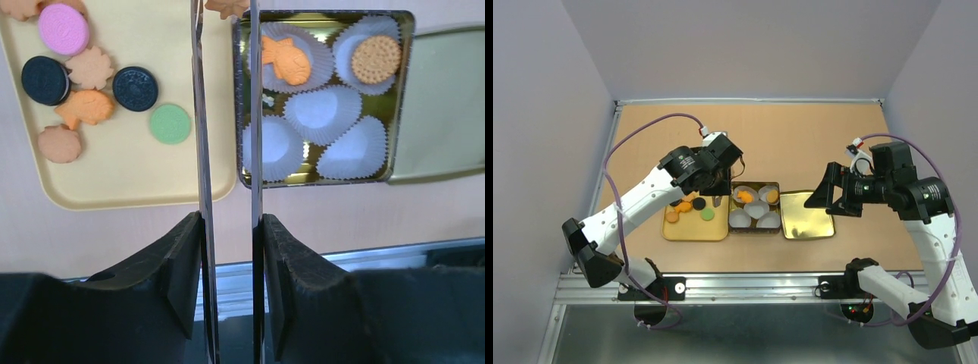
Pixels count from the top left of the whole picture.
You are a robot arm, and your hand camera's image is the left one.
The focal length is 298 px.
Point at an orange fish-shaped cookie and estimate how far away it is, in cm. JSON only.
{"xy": [286, 60], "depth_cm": 30.4}
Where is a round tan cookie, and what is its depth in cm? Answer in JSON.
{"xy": [376, 59], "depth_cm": 30.5}
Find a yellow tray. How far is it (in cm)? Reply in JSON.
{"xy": [135, 183], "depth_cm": 35.1}
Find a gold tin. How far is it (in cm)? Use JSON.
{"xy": [325, 183], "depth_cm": 33.5}
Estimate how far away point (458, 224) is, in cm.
42.6
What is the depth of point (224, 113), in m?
0.335
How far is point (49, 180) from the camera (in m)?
0.337
